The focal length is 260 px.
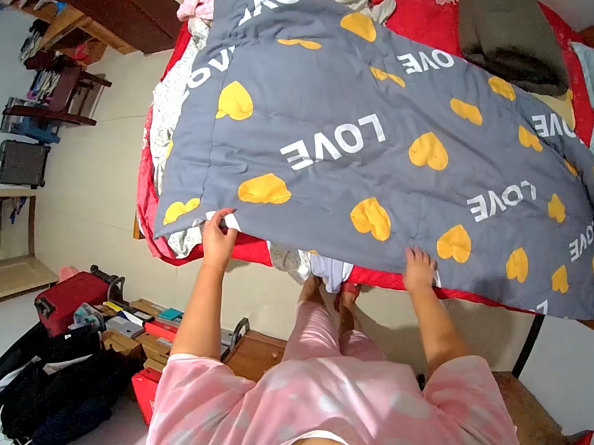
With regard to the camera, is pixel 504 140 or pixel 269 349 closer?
pixel 504 140

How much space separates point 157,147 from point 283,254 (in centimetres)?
57.2

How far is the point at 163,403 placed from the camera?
0.244 meters

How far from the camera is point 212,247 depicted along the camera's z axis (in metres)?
0.503

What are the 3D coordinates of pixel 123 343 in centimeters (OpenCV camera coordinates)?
(-87.3, 58.1, 96.7)

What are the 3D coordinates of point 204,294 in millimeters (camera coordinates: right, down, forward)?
(-178, 136, 457)

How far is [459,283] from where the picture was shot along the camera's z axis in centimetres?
70.8

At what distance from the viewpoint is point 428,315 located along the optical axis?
46.7 centimetres

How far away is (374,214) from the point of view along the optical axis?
720mm

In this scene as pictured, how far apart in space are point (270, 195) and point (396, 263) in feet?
1.290

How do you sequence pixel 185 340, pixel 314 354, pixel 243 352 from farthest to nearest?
pixel 243 352, pixel 314 354, pixel 185 340

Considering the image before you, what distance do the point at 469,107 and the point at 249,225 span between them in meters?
0.823

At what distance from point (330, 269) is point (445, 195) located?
441 mm

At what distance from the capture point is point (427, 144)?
0.714 metres

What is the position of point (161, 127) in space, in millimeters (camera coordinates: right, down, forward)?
(-466, -337, 764)

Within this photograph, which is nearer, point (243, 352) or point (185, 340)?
point (185, 340)

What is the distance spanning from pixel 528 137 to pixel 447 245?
561 mm

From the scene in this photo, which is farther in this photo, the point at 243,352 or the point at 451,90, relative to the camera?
the point at 243,352

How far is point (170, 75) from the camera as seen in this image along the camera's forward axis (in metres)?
0.808

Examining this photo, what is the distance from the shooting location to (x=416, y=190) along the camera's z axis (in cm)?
72.8

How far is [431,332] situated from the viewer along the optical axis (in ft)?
1.394

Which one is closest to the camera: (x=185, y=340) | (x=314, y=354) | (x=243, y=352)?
(x=185, y=340)

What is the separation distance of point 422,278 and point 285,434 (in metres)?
0.492
